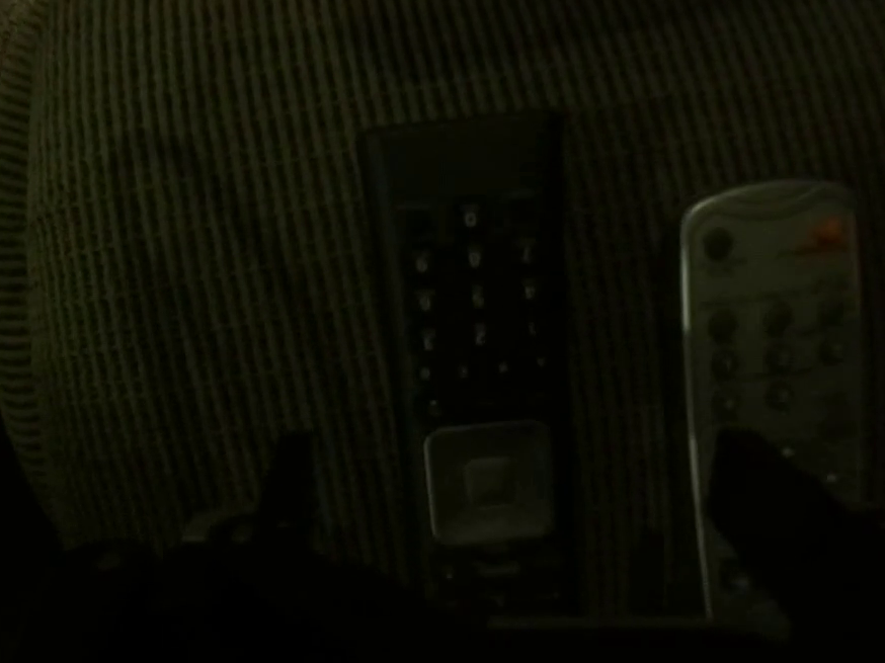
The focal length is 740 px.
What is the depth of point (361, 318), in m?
0.22
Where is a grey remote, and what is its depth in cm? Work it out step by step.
Location: (774, 293)
Endpoints: (687, 411), (862, 401)
Size in the image = √((862 - 687)² + (411 - 401)²) = 175 px
Real size ≈ 4.5 cm
Distance = focal length × real size / size in the image = 740 × 4.5 / 175 = 19.0 cm
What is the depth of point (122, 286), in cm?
22.1
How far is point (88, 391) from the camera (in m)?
0.23
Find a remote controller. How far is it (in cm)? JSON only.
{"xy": [475, 324], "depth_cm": 19.0}
